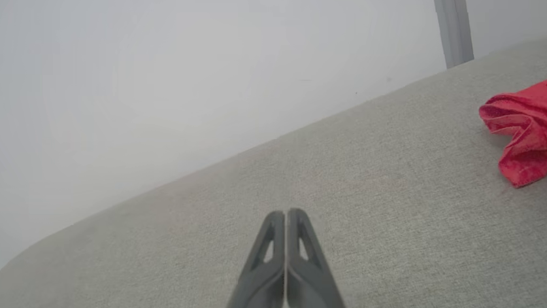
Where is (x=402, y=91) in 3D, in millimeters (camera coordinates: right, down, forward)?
(170, -81, 422)

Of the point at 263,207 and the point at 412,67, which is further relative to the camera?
the point at 412,67

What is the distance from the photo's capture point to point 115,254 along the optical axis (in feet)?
1.320

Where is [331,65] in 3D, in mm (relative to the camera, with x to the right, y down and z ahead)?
(112, -172, 630)

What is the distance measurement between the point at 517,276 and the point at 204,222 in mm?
288

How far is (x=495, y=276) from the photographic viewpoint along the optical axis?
0.612ft

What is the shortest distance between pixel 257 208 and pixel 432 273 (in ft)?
0.593

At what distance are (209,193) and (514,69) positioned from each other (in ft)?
1.274

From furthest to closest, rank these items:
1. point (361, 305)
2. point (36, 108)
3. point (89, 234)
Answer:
point (36, 108), point (89, 234), point (361, 305)

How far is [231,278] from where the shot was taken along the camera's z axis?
277mm

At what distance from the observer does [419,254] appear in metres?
0.218

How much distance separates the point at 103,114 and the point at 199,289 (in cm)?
54.6

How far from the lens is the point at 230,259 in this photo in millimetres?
294

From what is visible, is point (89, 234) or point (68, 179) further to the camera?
point (68, 179)

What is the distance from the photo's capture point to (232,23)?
59.9 centimetres

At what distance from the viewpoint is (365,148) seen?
34.5cm

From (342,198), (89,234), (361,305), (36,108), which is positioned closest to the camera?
(361,305)

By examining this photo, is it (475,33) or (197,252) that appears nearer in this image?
(197,252)

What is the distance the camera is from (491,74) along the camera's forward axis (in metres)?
0.365

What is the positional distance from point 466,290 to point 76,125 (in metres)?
0.768

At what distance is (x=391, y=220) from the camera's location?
0.250 m

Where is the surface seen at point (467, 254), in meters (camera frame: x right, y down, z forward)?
(0.126, 0.065, 0.204)

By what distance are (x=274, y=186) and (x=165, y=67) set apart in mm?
410
